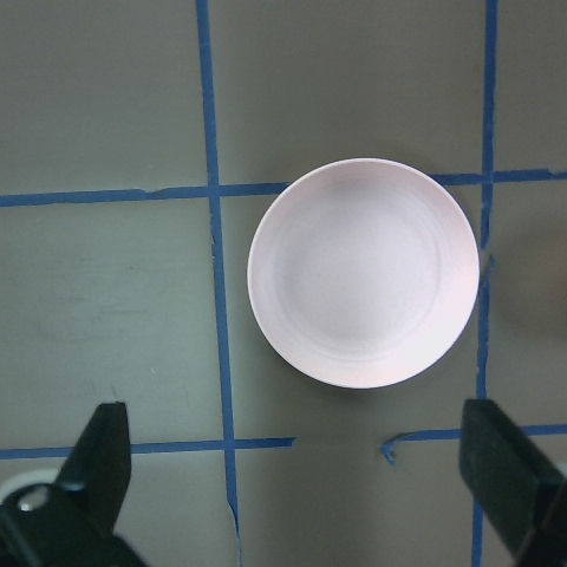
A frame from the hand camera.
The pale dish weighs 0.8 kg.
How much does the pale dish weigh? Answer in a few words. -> 0.8 kg
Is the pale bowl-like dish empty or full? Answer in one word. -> Empty
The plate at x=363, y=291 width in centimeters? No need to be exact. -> roughly 19 centimetres
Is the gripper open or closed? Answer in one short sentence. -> The gripper is open.
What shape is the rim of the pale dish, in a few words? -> Round, like a circle
